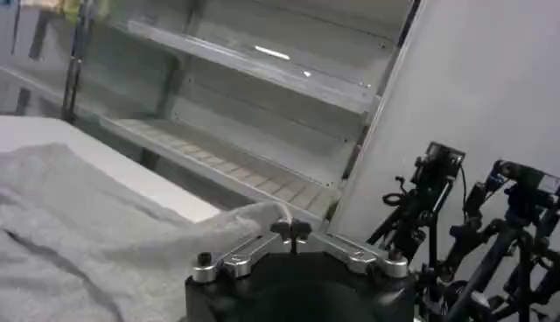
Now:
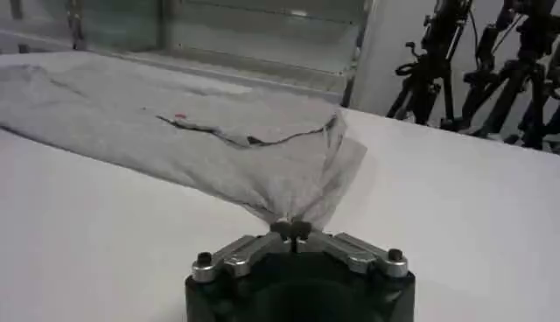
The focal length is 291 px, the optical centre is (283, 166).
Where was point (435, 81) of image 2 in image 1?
[420, 229]
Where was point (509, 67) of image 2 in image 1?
[496, 228]
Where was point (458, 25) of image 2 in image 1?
[448, 181]
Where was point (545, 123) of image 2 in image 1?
[533, 289]
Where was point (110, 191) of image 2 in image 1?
out of view
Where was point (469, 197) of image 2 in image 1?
out of view
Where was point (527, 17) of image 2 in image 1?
[514, 182]
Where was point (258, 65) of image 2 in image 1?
[247, 158]
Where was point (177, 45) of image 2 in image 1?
[174, 118]
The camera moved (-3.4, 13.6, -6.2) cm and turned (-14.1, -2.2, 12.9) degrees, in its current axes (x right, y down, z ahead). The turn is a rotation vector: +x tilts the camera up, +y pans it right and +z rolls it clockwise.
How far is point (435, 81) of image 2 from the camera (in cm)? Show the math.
In image 1: (420, 229)
Lens distortion: small
With the camera's turn undone = (420, 229) rotated by (14.1, 2.2, -12.9) degrees = (435, 124)
Parallax in y = 124 - 81 = 43 px
Pixels from centre = 124 - 166 = -42 px
Depth = (focal length × move down - pixels from centre × move ahead) / parallax = (291 × 13.6 - (-42) × (-6.2)) / 43 = (3957.6 - 260.4) / 43 = 3697.2 / 43 = 86.0 cm
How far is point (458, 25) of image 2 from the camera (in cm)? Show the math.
In image 1: (448, 181)
Lens distortion: small
With the camera's turn undone = (448, 181) rotated by (14.1, 2.2, -12.9) degrees = (460, 68)
Parallax in y = 68 - 25 = 43 px
Pixels from centre = 68 - 166 = -98 px
Depth = (focal length × move down - pixels from centre × move ahead) / parallax = (291 × 13.6 - (-98) × (-6.2)) / 43 = (3957.6 - 607.6) / 43 = 3350 / 43 = 77.9 cm
